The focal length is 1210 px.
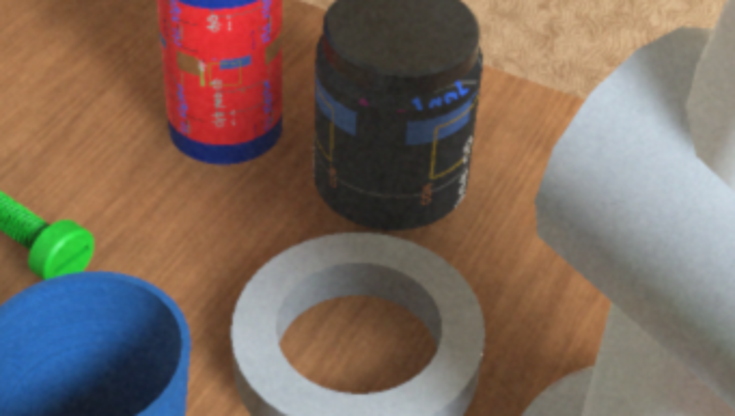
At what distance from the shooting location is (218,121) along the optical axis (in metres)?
0.645

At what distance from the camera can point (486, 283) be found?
61.4cm

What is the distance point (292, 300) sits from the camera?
0.582m

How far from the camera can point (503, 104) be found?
2.334 ft

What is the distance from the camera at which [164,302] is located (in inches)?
17.85

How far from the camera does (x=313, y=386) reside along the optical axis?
1.766ft

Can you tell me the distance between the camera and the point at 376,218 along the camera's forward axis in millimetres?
624

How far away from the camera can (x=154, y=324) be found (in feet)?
1.531

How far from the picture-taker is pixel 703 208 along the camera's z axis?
0.352m
